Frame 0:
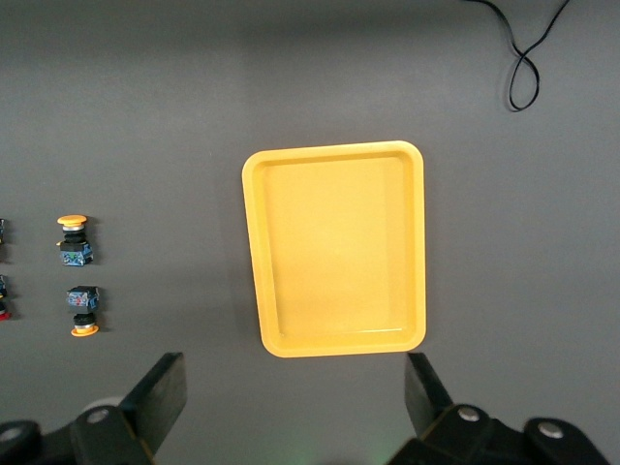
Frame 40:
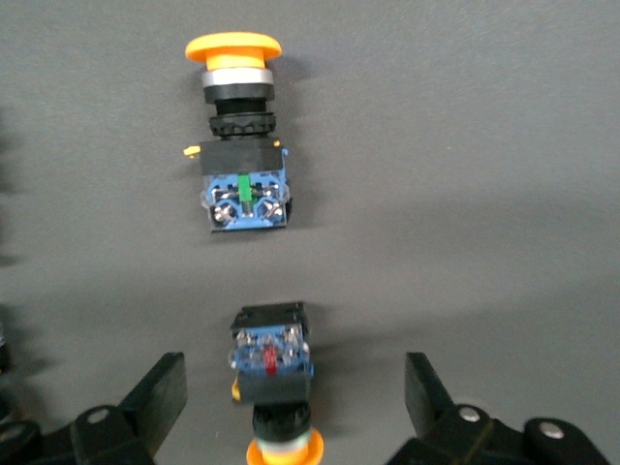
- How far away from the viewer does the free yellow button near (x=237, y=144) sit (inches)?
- 6.1 in
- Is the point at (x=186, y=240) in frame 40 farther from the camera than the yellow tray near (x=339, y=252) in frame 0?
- No
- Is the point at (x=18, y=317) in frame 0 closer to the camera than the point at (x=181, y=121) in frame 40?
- No
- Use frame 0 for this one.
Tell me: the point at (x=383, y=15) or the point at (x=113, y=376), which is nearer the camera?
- The point at (x=383, y=15)
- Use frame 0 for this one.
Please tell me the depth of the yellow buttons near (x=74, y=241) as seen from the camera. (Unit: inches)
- 23.4 in
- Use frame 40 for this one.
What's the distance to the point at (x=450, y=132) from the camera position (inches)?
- 7.1 in
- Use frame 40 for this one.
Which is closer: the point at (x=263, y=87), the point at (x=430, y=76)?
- The point at (x=263, y=87)
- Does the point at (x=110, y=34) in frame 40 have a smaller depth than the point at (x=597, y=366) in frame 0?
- Yes
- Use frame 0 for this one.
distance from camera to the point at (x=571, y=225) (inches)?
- 22.8 in
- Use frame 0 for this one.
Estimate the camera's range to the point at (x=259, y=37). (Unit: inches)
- 21.3 in
